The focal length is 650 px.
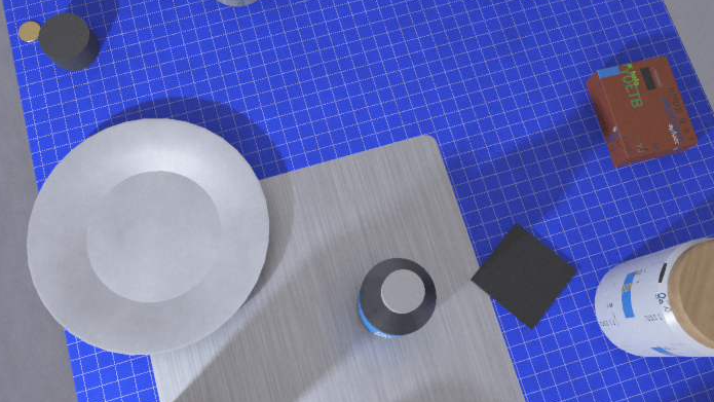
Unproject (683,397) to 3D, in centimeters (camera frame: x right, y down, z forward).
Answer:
(28.8, 17.3, 57.6)

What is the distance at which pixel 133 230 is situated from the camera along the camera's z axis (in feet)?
1.941

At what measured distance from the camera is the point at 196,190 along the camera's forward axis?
0.602 m

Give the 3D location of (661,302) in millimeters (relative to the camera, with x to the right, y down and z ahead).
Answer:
(218, 73, 468)

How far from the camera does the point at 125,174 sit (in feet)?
1.976

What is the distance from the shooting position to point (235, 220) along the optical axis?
591 mm

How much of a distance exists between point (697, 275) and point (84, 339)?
483mm

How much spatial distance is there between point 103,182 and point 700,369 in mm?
566

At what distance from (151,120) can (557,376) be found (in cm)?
43.4

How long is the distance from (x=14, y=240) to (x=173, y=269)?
0.823 metres

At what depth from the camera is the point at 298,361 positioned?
0.573 meters

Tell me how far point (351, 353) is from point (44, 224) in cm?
29.7

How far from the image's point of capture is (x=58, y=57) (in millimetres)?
605

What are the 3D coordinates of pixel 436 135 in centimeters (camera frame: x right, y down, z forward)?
(7.6, -6.3, 62.6)

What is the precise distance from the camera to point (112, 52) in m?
0.636

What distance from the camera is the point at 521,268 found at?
59.4cm

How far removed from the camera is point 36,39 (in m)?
0.636
